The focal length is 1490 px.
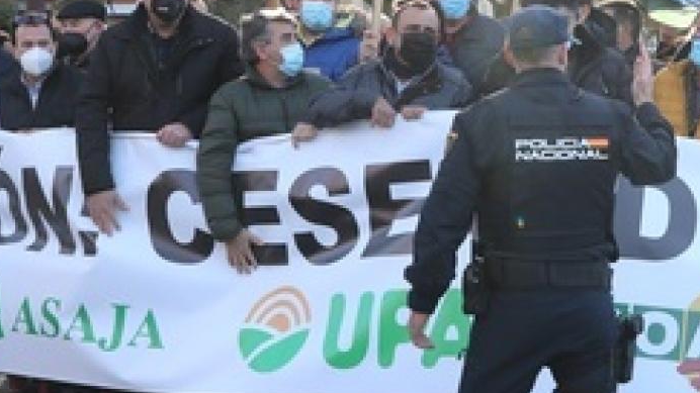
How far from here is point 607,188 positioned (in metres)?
4.84

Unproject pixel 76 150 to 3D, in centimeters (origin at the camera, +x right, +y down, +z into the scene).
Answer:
(-128, -22, 718)

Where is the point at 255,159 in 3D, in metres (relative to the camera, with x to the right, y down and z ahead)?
(-0.42, -0.17, 6.70)

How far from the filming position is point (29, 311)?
23.8ft

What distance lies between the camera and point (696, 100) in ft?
21.4

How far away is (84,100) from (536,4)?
2.13m

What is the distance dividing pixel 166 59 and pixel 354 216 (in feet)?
4.21

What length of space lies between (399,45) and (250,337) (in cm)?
143

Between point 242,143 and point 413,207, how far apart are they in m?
0.86

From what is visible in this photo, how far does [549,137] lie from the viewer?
4.74 meters

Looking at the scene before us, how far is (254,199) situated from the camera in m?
6.68

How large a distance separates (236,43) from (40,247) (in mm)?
1343

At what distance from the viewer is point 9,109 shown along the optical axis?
783cm

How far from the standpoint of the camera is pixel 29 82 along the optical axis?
791cm

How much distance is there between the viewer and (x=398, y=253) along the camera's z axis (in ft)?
20.9

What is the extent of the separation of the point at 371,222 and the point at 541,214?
1796mm

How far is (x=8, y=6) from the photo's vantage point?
1593 inches

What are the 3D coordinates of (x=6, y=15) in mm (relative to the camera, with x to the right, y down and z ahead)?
(-8845, -4712, 39341)
